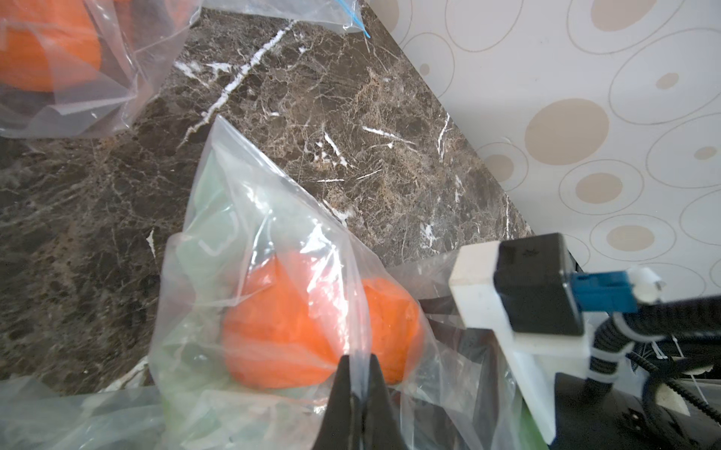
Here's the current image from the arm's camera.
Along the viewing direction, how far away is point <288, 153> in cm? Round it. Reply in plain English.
The camera sees point <288, 153> at a depth of 23 cm.
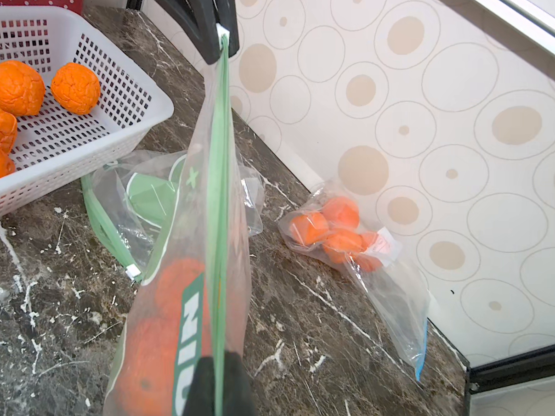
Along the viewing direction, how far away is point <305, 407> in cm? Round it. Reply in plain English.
The camera sees point <305, 407> at a depth of 42 cm.
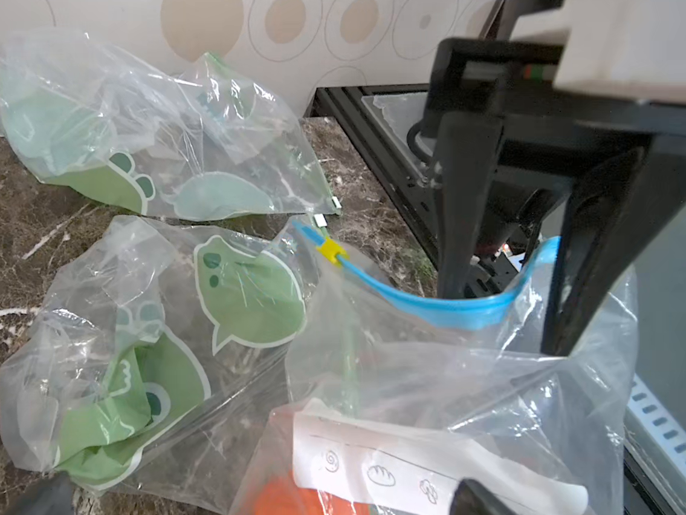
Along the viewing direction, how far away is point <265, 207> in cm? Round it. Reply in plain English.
The camera sees point <265, 207> at a depth of 43 cm.
